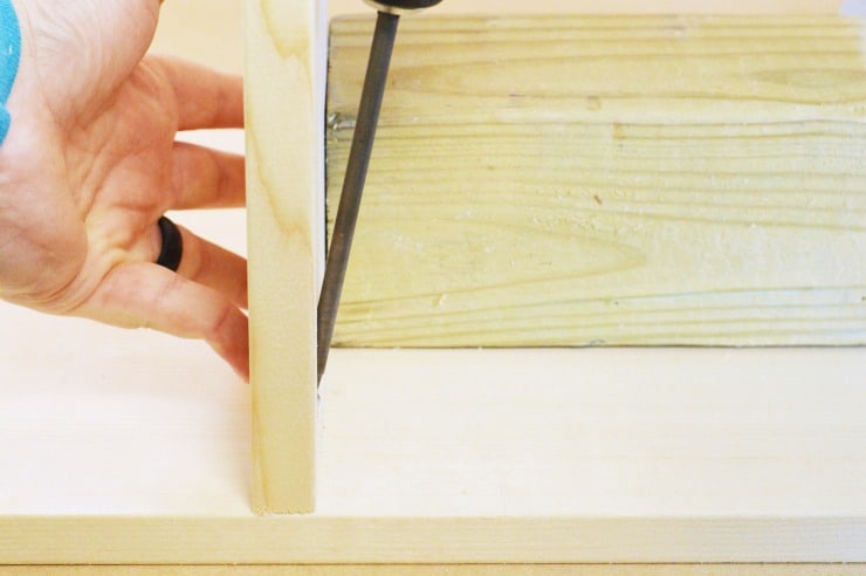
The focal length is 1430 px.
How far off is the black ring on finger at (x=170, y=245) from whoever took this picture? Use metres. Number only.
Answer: 0.480
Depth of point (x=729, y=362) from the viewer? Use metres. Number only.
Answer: 0.471
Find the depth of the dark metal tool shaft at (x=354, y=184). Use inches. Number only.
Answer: 15.2
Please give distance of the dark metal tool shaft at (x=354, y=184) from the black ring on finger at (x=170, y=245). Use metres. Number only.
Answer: 0.115
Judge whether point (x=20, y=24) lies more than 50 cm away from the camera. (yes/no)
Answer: No
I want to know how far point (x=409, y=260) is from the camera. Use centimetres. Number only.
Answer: 46.2
